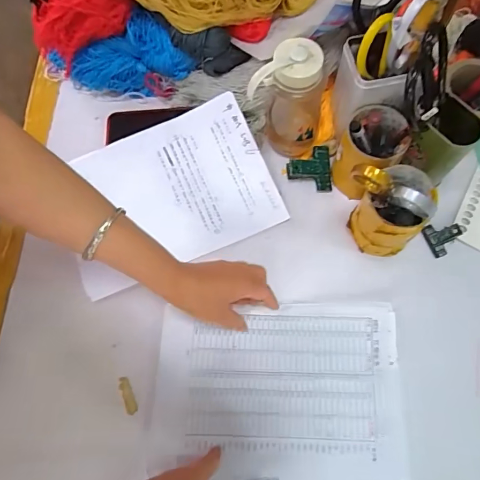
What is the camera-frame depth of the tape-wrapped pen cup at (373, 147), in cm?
55.4
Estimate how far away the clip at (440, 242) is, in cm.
57.2
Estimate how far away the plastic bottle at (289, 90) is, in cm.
53.7
